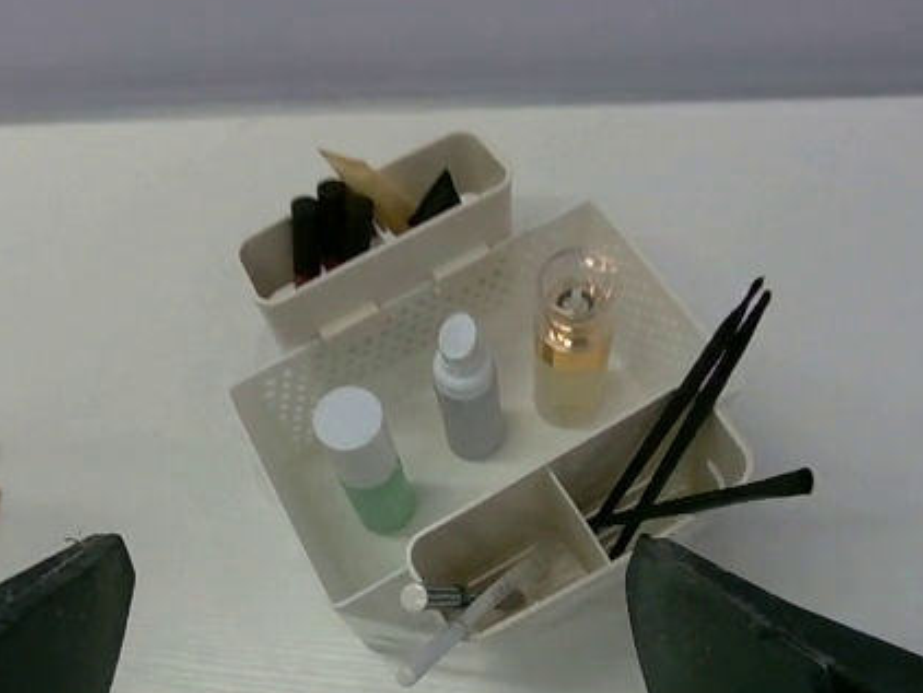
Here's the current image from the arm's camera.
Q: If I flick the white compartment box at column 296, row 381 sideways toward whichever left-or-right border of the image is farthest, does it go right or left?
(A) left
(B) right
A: (B) right
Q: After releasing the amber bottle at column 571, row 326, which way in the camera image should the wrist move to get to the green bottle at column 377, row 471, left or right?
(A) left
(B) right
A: (A) left
